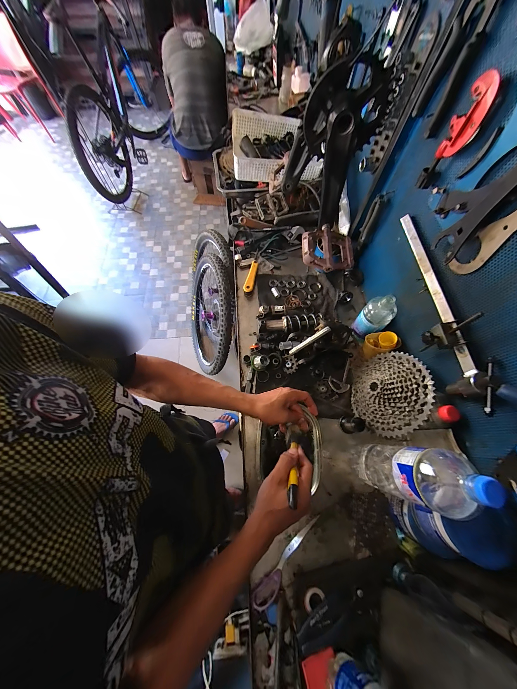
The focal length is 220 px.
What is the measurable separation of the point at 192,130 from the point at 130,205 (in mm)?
931

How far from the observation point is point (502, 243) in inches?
13.19

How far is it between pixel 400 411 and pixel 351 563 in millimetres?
328

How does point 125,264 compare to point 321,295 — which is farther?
point 125,264

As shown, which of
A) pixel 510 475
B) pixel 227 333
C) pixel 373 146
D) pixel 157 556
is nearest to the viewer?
pixel 157 556

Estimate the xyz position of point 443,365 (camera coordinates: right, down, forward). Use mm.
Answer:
(373, 43, 442)

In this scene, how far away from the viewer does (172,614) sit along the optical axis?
294mm

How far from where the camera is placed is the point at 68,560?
160mm

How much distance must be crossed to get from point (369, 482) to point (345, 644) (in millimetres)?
256

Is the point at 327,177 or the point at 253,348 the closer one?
the point at 327,177

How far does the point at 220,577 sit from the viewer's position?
304mm

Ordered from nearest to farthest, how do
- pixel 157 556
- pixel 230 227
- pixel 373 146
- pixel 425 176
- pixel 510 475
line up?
1. pixel 157 556
2. pixel 510 475
3. pixel 425 176
4. pixel 373 146
5. pixel 230 227

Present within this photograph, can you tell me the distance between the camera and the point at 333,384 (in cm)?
60.7

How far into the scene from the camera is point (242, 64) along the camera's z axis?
4.396 ft

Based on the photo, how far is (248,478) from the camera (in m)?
0.52

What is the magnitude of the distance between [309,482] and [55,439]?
1.135 feet

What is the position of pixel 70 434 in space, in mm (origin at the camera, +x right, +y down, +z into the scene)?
(-166, 79, 193)

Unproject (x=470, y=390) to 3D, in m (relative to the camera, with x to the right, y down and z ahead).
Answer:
(0.360, 0.078, 0.372)

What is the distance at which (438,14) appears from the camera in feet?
1.31

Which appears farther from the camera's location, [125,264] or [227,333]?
[125,264]

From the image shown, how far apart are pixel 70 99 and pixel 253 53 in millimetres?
1231

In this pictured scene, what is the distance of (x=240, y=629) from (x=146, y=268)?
216.9cm

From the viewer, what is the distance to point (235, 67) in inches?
53.57
